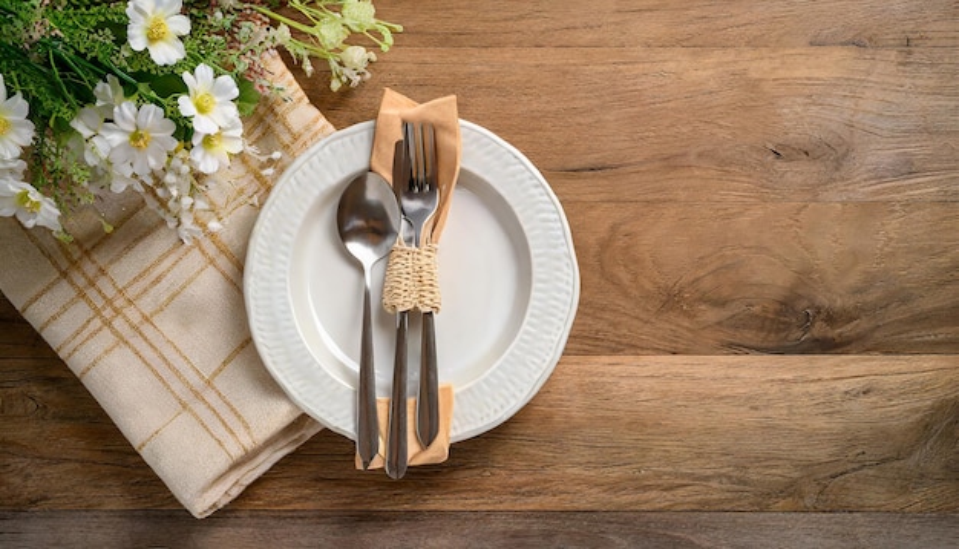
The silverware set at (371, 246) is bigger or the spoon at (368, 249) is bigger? It'd be the silverware set.
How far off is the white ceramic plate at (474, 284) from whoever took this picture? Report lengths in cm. Roughly 94.4 cm.
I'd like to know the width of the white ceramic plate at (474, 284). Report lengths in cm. 23.0 cm wide.
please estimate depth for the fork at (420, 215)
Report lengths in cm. The depth is 92.8 cm.
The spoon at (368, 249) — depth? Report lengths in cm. It's about 92.7 cm away.
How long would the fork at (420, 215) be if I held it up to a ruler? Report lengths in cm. I make the fork at (420, 215) about 21.9 cm.
